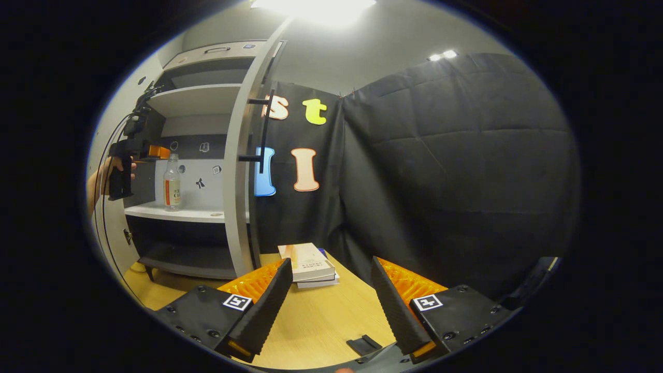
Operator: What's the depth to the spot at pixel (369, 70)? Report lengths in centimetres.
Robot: 124.1 cm
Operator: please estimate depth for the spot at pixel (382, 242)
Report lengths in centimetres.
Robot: 87.7 cm
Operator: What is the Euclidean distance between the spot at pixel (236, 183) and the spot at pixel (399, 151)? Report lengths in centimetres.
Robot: 82.2 cm
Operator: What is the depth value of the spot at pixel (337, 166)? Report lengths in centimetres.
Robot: 113.2 cm
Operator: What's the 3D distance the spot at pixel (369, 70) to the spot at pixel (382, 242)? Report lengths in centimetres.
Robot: 179.1 cm
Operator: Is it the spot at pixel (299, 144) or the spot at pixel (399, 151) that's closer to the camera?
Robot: the spot at pixel (399, 151)
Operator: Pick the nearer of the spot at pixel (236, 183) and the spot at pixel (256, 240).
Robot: the spot at pixel (236, 183)
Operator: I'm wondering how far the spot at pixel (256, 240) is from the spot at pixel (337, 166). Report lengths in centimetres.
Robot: 84.8 cm
